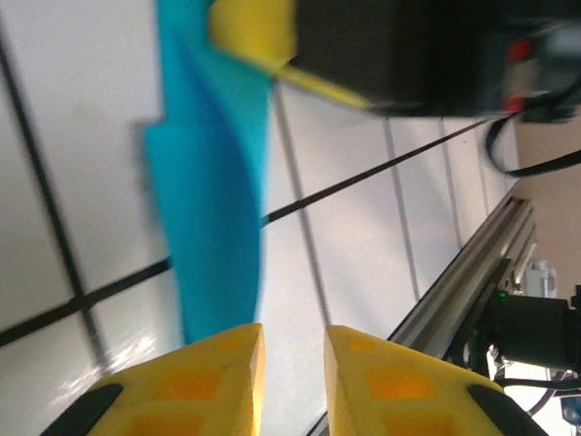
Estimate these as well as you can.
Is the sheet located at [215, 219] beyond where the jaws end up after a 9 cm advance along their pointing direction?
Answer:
No.
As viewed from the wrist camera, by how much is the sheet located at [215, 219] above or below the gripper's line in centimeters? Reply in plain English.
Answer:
Roughly 0.4 cm up.
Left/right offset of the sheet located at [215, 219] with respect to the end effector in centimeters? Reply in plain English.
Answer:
It's 2.8 cm left.
